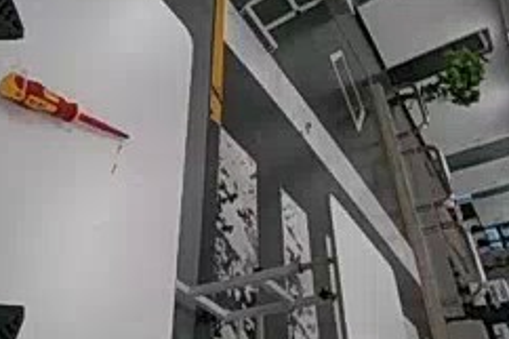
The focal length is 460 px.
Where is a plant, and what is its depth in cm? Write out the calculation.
Location: (459, 81)
Opposite edges: (449, 100), (460, 49)
Size in pixels = √((460 − 449)² + (100 − 49)²) = 52 px
True size ≈ 82.4 cm
Depth = focal length × true size / size in pixels = 460 × 82.4 / 52 = 728.9 cm
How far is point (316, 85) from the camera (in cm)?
485.7
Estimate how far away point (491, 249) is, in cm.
858.9
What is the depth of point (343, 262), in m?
1.270
